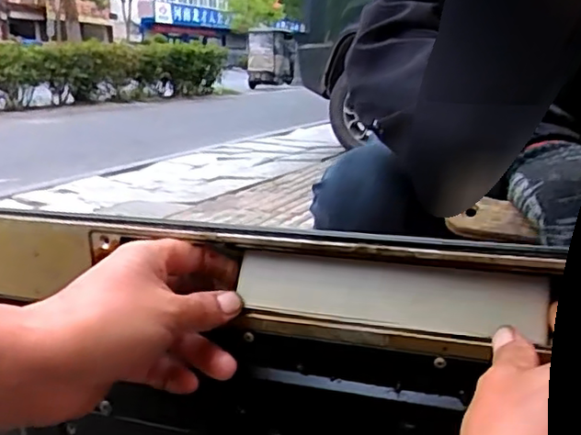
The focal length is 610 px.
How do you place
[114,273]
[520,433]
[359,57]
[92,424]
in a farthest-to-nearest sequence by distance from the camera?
[359,57]
[92,424]
[114,273]
[520,433]

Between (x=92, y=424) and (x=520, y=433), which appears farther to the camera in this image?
(x=92, y=424)

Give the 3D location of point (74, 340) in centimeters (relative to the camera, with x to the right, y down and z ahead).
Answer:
(-9.1, 5.2, 25.7)

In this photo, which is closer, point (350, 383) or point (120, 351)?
point (120, 351)

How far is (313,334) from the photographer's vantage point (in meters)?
0.326

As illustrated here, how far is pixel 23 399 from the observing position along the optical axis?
25.4 centimetres

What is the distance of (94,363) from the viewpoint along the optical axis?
10.30 inches

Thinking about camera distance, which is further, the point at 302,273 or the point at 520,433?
the point at 302,273

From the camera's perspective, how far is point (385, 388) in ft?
1.049

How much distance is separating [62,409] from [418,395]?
17.2 centimetres

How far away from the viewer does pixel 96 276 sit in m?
0.283

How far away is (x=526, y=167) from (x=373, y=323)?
195mm

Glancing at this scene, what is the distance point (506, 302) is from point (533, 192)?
13.1 cm

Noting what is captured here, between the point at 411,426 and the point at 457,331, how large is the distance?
0.059 meters

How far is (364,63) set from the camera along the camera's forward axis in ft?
1.986

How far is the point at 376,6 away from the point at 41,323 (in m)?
0.508

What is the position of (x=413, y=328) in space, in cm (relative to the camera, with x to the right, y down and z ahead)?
(6.2, 5.6, 30.8)

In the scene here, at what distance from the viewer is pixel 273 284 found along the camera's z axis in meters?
0.336

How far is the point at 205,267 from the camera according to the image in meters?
0.343

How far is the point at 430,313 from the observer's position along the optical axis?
1.011ft

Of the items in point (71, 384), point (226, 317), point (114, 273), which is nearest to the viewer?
point (71, 384)

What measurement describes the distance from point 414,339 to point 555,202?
0.152 m

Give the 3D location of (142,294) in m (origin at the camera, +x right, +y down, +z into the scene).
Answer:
(-0.069, 0.036, 0.285)
